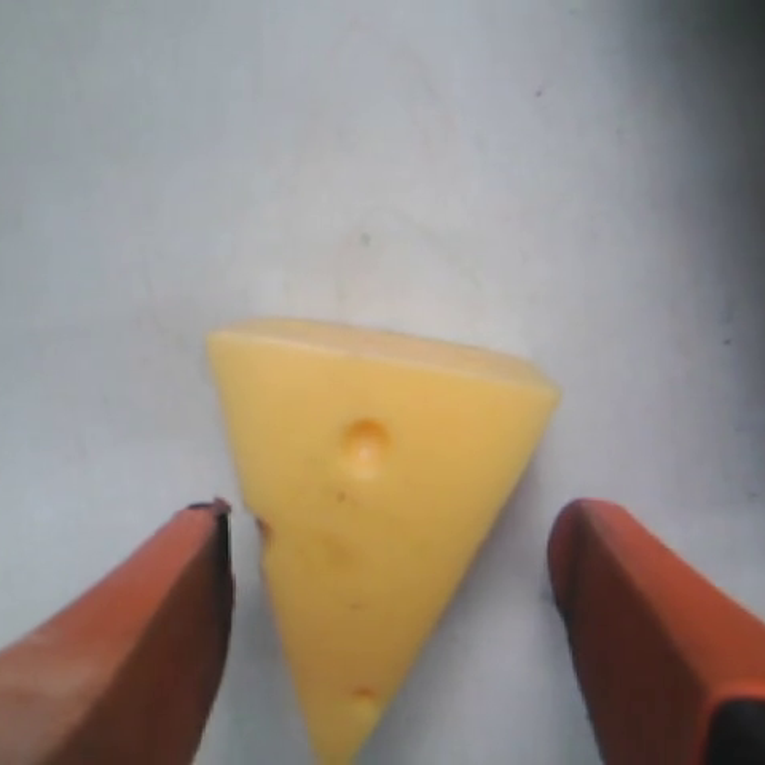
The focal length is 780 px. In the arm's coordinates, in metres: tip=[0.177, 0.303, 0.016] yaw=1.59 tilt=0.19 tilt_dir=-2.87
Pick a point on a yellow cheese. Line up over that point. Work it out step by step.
Yellow cheese: at (372, 510)
Spot straight below the gripper: (403, 557)
Offset right in the picture: about -0.004 m
Offset up in the picture: about 0.010 m
Picture right, in the arm's axes = (cos(yaw), sin(yaw)) = (cos(1.59), sin(1.59)) = (-0.019, 1.000)
Picture up, in the arm's axes = (-sin(yaw), cos(yaw)) = (-1.000, -0.019)
Move = offset right * picture right + offset up * picture up = -0.004 * (-0.019, 1.000) + 0.010 * (-1.000, -0.019) = (-0.010, -0.004) m
Goal = tip + move = (0.177, 0.303) + (-0.010, -0.004) = (0.167, 0.299) m
Length of the move = sqrt((-0.010)^2 + (-0.004)^2) = 0.011 m
Lined up before moving (within 0.02 m)? 0.011 < 0.02, so yes
